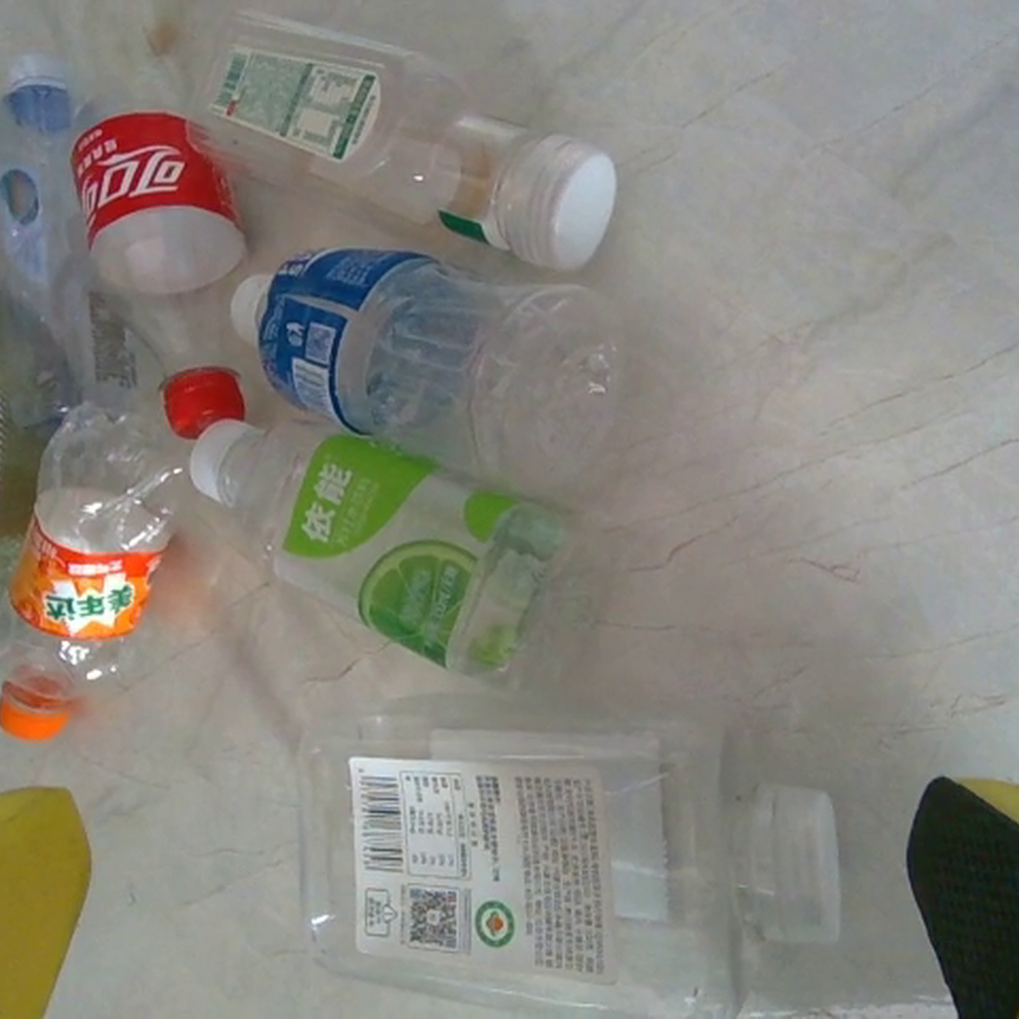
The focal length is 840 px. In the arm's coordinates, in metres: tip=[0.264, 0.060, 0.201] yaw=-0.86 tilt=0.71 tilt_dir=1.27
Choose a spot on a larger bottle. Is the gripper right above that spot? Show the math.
Larger bottle: pixel (298, 100)
Where the gripper would land: (749, 688)
Error right in the image: about -0.131 m
Error up in the image: about 0.203 m
Image right, in the arm's axes = (cos(yaw), sin(yaw)) = (cos(-0.86), sin(-0.86)) = (0.652, -0.758)
Image up, in the arm's axes = (-sin(yaw), cos(yaw)) = (0.758, 0.652)
Move = error right * image right + error up * image up = -0.131 * (0.652, -0.758) + 0.203 * (0.758, 0.652) = (0.068, 0.232) m
New position = tip + move = (0.264, 0.060) + (0.068, 0.232) = (0.332, 0.292) m
Length of the move = sqrt(0.068^2 + 0.232^2) = 0.242 m
Lined up (within 0.02 m)? 0.242 >= 0.02, so no
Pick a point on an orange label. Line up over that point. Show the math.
Orange label: pixel (77, 595)
Where the gripper would land: (749, 688)
Error right in the image: about -0.252 m
Error up in the image: about 0.035 m
Image right, in the arm's axes = (cos(yaw), sin(yaw)) = (cos(-0.86), sin(-0.86)) = (0.652, -0.758)
Image up, in the arm's axes = (-sin(yaw), cos(yaw)) = (0.758, 0.652)
Move = error right * image right + error up * image up = -0.252 * (0.652, -0.758) + 0.035 * (0.758, 0.652) = (-0.138, 0.214) m
New position = tip + move = (0.264, 0.060) + (-0.138, 0.214) = (0.126, 0.274) m
Length of the move = sqrt((-0.138)^2 + 0.214^2) = 0.255 m
Already lined up (within 0.02 m)? 0.255 >= 0.02, so no
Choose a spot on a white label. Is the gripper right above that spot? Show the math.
White label: pixel (482, 865)
Where the gripper would land: (749, 688)
Error right in the image: about -0.071 m
Error up in the image: about -0.049 m
Image right, in the arm's axes = (cos(yaw), sin(yaw)) = (cos(-0.86), sin(-0.86)) = (0.652, -0.758)
Image up, in the arm's axes = (-sin(yaw), cos(yaw)) = (0.758, 0.652)
Move = error right * image right + error up * image up = -0.071 * (0.652, -0.758) + (-0.049) * (0.758, 0.652) = (-0.083, 0.022) m
New position = tip + move = (0.264, 0.060) + (-0.083, 0.022) = (0.181, 0.082) m
Length of the move = sqrt((-0.083)^2 + 0.022^2) = 0.086 m
Lined up (within 0.02 m)? 0.086 >= 0.02, so no
